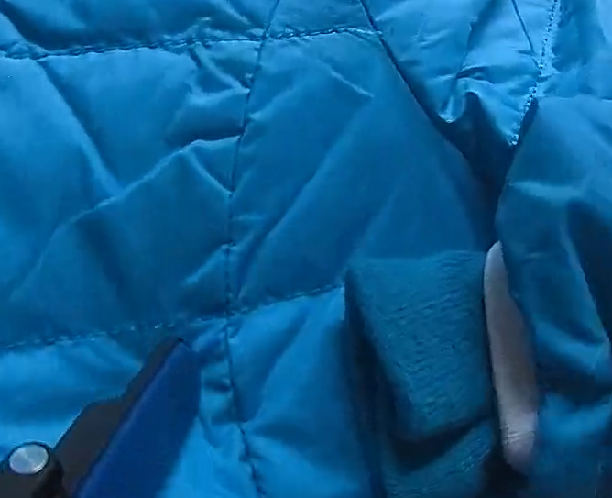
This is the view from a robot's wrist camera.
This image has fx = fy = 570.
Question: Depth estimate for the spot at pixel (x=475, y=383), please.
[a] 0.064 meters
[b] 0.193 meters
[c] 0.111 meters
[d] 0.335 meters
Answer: c

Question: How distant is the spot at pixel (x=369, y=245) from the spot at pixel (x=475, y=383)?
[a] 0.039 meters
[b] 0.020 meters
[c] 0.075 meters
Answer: a

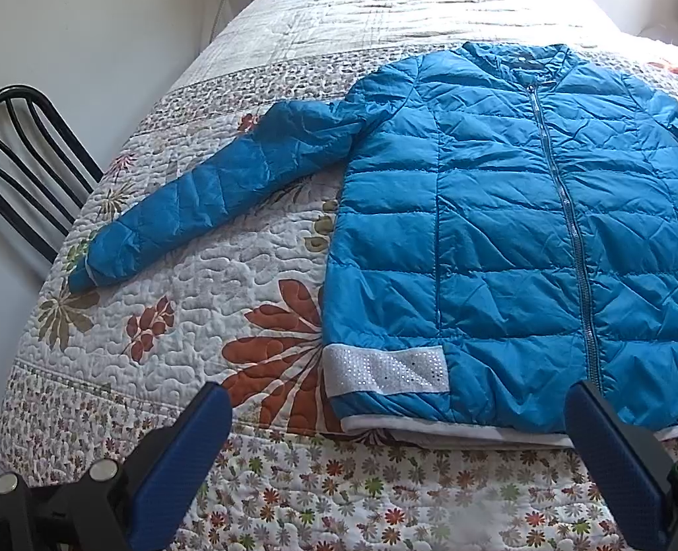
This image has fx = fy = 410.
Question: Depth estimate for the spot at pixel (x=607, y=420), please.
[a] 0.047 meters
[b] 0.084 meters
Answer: b

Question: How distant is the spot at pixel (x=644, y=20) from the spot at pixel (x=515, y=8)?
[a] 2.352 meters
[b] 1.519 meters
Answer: b

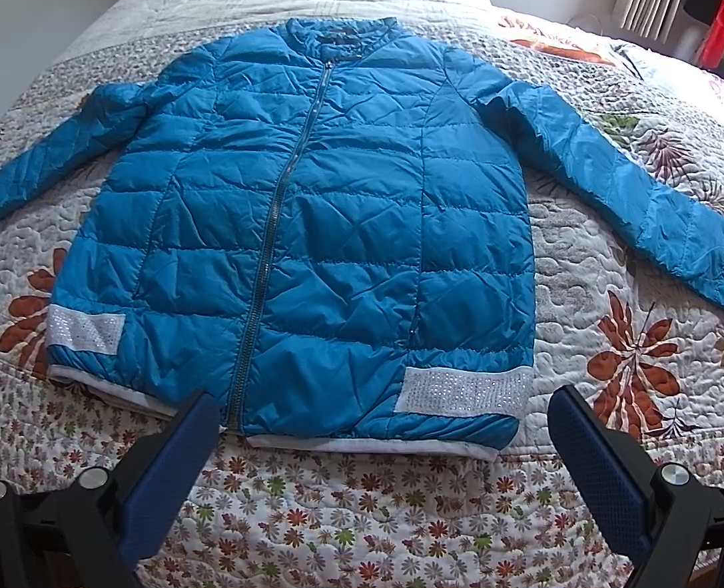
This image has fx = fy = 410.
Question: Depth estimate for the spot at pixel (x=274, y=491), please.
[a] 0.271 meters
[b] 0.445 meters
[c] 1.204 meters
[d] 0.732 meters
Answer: a

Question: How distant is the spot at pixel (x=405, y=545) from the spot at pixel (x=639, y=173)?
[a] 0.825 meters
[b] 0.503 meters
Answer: b

